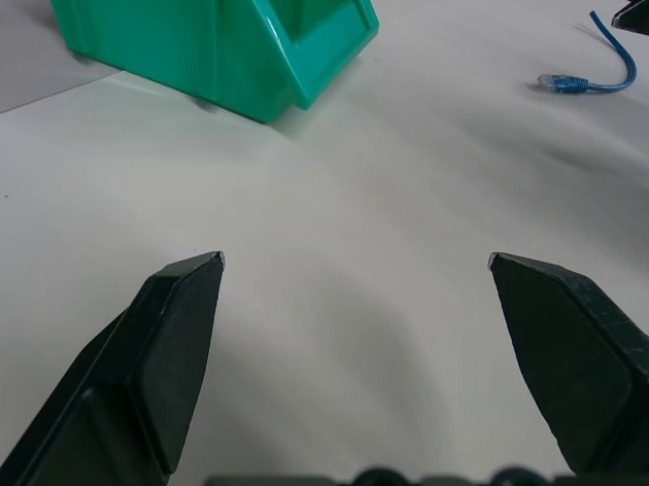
viewer distance to the surface at x=142, y=69: 9 inches
distance from camera to the surface at x=328, y=78: 8 inches
real distance the surface at x=294, y=327 to the surface at x=142, y=69: 7 inches
the surface at x=314, y=449 depth value: 5 inches
closest to lens, the surface at x=294, y=327 or the surface at x=525, y=133: the surface at x=294, y=327
the surface at x=300, y=117 depth estimate: 9 inches
the surface at x=314, y=449 / the surface at x=525, y=133 distance: 9 inches
the surface at x=40, y=107 distance from viewpoint: 8 inches
